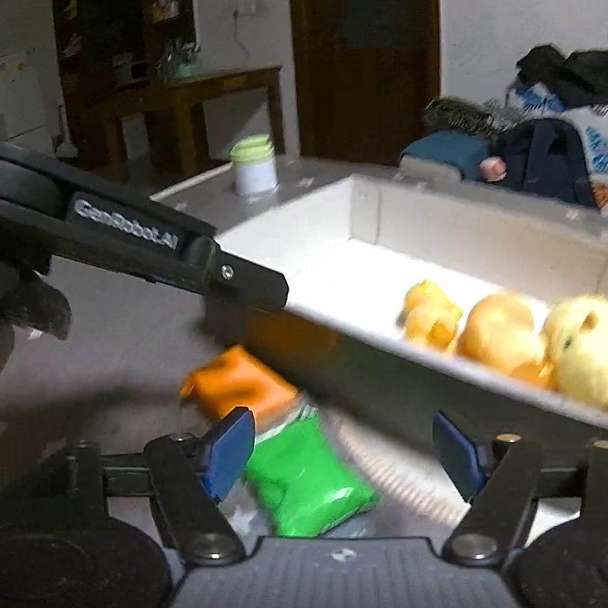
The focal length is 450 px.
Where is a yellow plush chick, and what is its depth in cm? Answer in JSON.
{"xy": [431, 322], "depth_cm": 27.3}
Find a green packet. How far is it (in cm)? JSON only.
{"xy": [308, 492], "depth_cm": 19.3}
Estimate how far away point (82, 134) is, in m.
3.600
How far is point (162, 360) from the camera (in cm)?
31.2
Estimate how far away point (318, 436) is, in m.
0.229
